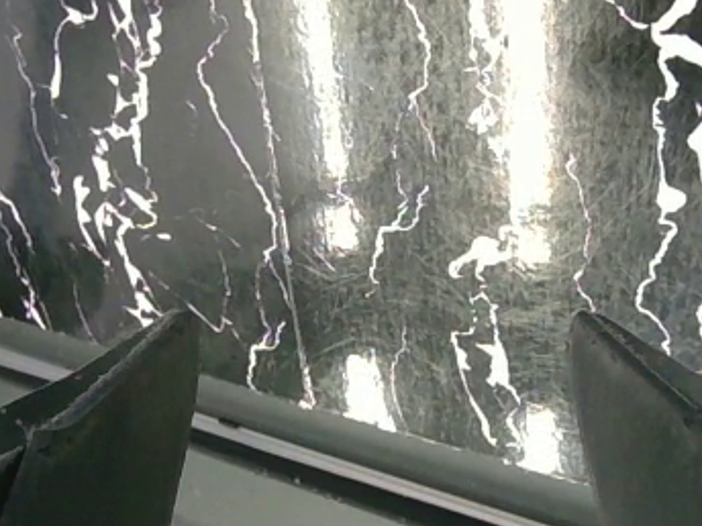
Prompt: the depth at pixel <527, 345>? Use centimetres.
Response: 24 cm

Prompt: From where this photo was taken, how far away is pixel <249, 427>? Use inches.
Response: 14 in

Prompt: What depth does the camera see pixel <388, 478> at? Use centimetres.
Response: 31 cm

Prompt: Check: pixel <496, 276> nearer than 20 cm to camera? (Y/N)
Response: N

